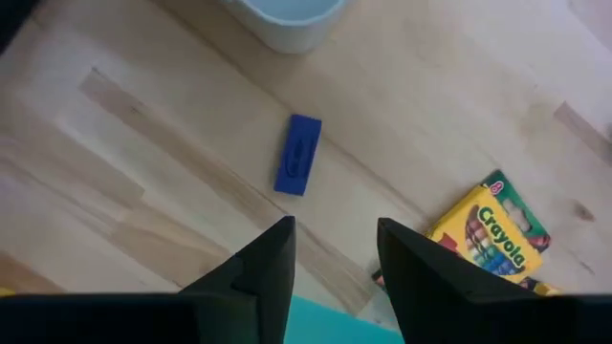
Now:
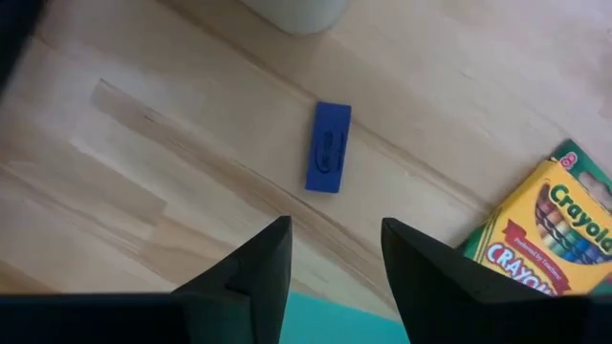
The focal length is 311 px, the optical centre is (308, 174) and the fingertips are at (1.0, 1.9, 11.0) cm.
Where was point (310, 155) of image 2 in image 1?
[281, 160]
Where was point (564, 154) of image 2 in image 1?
[494, 182]
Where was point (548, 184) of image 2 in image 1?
[478, 206]
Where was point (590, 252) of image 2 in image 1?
[505, 265]
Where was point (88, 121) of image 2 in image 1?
[75, 106]
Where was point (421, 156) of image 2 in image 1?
[376, 170]
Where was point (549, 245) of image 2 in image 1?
[474, 256]
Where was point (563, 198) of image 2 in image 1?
[488, 218]
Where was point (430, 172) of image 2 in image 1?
[383, 185]
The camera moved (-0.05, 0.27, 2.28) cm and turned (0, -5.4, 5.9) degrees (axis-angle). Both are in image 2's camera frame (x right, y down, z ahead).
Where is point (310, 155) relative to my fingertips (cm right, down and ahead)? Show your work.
Same point in image 1: (281, 160)
Lens distortion: small
Corrected for the turn = (281, 160) rotated by (0, 5.4, -5.9) degrees = (309, 161)
Disparity in y = 161 - 155 = 6 px, too small to triangulate
Depth ≈ 17.8 cm
Right of the camera = (x - centre x) * depth / focal length = (310 - 308) * 17.8 / 311 = 0.1 cm
Down from the camera = (y - centre y) * depth / focal length = (155 - 174) * 17.8 / 311 = -1.1 cm
From the fingertips = (right, down, depth) - fingertips = (0.1, -1.1, 17.8) - (1.0, 1.9, 11.0) = (-0.9, -3.0, 6.8) cm
Between the fingers? no
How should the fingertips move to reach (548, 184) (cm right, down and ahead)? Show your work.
Same point in image 1: (478, 206)
Lens distortion: small, but there's too little parallax to triangulate reliably
Depth ≈ 17.2 cm
Right of the camera ≈ 13.5 cm
Down from the camera ≈ 0.6 cm
From the fingertips = (right, down, depth) - fingertips = (13.5, 0.6, 17.2) - (1.0, 1.9, 11.0) = (12.5, -1.3, 6.2) cm
Between the fingers? no
